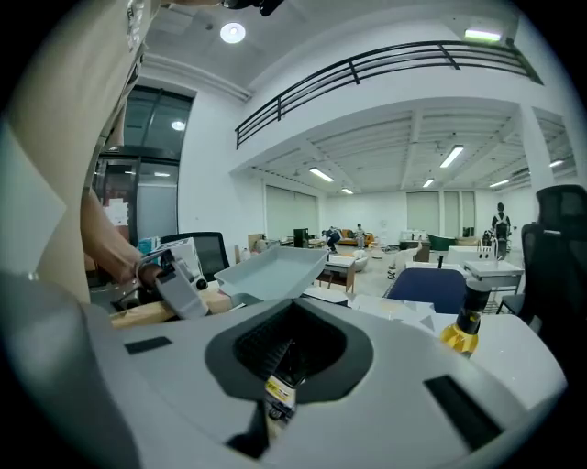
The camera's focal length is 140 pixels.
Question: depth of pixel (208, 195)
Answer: 2.83 m

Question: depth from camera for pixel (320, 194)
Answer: 6.41 m

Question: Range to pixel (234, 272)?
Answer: 0.31 m

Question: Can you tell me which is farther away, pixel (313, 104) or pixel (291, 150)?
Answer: Pixel (291, 150)

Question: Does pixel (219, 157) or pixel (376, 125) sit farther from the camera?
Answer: Pixel (219, 157)

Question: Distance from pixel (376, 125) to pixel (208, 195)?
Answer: 3.60 m

